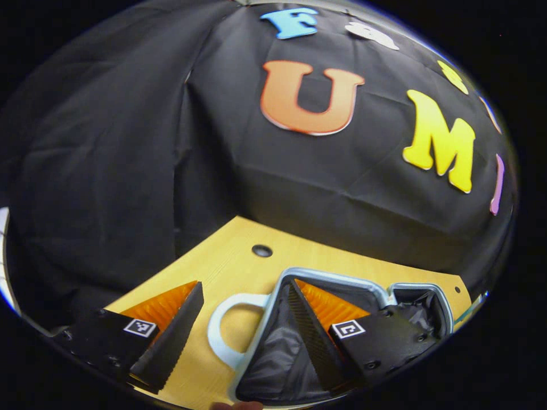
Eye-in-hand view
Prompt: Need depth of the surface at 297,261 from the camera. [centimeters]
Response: 40.6

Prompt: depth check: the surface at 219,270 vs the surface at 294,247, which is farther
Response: surface at 294,247

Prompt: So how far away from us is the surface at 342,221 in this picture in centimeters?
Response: 48.2

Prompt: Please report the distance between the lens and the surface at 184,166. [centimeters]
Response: 49.6

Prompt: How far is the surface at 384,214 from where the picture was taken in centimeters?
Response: 44.4

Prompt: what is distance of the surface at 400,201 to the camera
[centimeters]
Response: 42.2

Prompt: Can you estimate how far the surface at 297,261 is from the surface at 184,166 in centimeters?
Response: 44.4

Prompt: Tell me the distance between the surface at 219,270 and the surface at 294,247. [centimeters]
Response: 22.6

